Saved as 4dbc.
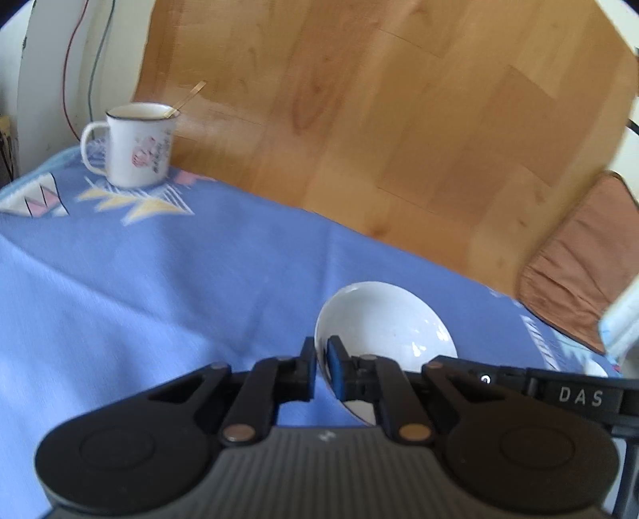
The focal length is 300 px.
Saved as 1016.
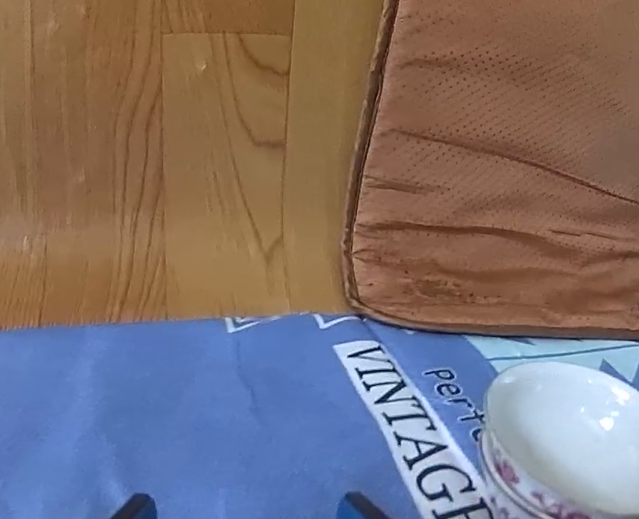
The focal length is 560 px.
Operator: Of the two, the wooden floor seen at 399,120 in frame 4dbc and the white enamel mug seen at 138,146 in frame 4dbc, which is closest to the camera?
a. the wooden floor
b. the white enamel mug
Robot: b
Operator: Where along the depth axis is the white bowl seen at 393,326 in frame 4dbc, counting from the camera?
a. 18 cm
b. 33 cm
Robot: a
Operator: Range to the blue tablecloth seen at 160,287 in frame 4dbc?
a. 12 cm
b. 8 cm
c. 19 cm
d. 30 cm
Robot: c
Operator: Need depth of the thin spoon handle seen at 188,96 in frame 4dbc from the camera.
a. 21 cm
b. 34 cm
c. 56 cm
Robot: b
